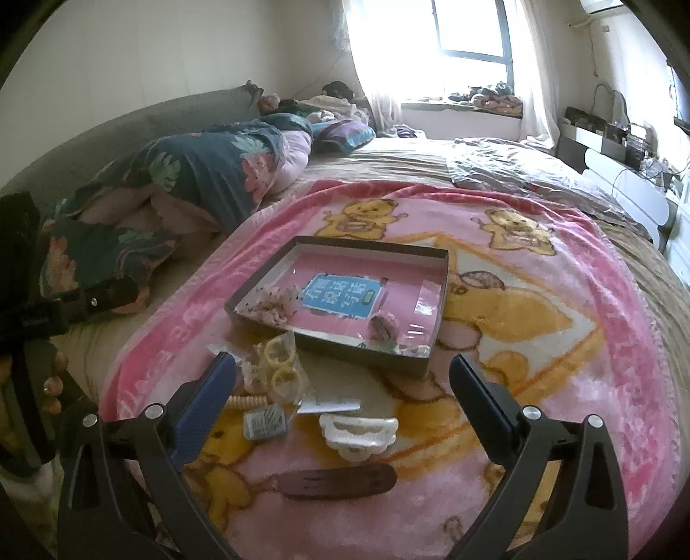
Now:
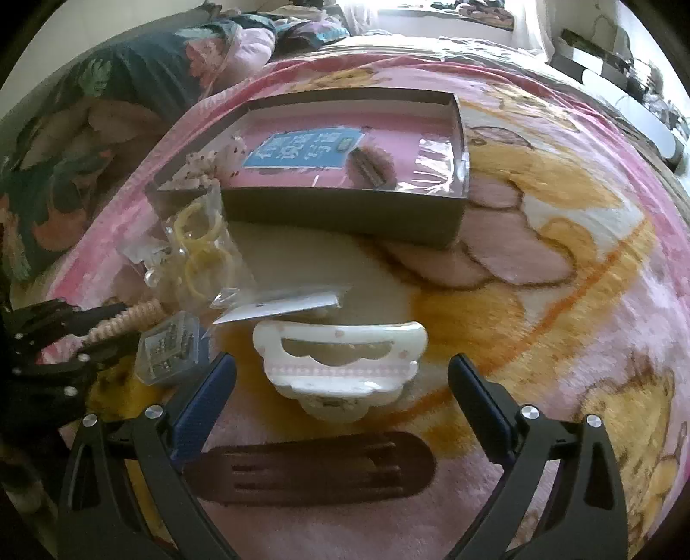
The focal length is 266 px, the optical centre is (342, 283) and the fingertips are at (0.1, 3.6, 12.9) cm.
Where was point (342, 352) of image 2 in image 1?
[360, 429]
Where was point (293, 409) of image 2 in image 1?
[334, 454]
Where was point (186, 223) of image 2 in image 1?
[272, 351]
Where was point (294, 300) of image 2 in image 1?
[337, 403]
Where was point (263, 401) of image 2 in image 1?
[319, 450]
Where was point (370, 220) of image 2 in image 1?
[379, 363]
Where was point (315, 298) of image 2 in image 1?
[348, 404]
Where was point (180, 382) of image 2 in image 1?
[269, 439]
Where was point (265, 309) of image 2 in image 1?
[322, 407]
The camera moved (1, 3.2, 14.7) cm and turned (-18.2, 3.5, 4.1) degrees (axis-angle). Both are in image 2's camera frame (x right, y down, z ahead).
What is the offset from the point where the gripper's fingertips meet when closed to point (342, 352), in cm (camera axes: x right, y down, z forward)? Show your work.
In image 1: (360, 429)
Lens distortion: too large to triangulate
Depth ≈ 10.8 cm
Right of the camera = (x - centre x) × depth / focal length = (342 - 342) × 10.8 / 266 = 0.0 cm
Down from the camera = (y - centre y) × depth / focal length = (352 - 283) × 10.8 / 266 = 2.8 cm
From the fingertips = (right, down, depth) - fingertips = (0.0, 2.8, 10.8) - (0.1, 3.6, 12.9) = (-0.1, -0.8, -2.1) cm
If I closed now, would that point be between the fingertips? maybe
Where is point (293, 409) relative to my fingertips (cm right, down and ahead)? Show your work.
In image 1: (334, 454)
Lens distortion: too large to triangulate
Depth ≈ 11.5 cm
Right of the camera ≈ -2.3 cm
Down from the camera ≈ 6.0 cm
From the fingertips = (right, down, depth) - fingertips = (-2.3, 6.0, 11.5) - (0.1, 3.6, 12.9) = (-2.4, 2.4, -1.4) cm
If I closed now, would that point be between the fingertips? no
